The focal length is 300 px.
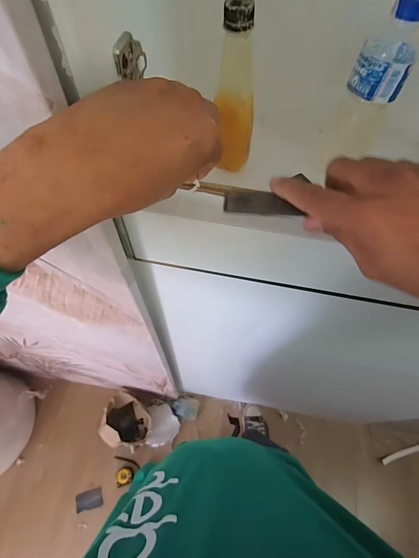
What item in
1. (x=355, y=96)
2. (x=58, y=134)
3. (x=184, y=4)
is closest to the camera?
(x=58, y=134)

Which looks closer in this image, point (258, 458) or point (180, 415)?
point (258, 458)

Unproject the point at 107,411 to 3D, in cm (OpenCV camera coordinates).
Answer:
(-41.1, 53.5, 123.9)

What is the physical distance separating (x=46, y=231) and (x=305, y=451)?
150.4 cm

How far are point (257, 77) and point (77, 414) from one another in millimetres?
1473

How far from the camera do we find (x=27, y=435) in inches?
51.64

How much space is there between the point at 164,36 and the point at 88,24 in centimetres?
26.4

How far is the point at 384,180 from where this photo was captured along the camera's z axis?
0.198 meters

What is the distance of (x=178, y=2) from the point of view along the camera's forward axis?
0.392 m

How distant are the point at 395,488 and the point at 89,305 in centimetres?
156.0

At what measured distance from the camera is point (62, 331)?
66.7cm

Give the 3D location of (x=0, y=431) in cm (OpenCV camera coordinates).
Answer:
(-76.6, 55.9, 112.7)

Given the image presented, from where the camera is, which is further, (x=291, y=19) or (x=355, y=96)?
(x=291, y=19)

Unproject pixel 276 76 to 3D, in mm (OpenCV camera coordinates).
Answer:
(103, -313, 450)

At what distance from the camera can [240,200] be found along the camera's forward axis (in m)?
0.261

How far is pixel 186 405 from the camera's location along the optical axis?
1.409m

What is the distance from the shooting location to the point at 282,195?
25.3cm

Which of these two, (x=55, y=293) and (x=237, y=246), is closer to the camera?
(x=237, y=246)

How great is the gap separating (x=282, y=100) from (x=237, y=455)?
1.759 ft

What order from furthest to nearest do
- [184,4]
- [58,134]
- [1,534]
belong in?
[1,534] > [184,4] > [58,134]

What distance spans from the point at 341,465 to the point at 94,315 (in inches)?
53.48

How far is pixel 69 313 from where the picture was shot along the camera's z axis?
534 millimetres

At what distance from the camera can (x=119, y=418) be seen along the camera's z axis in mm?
1317
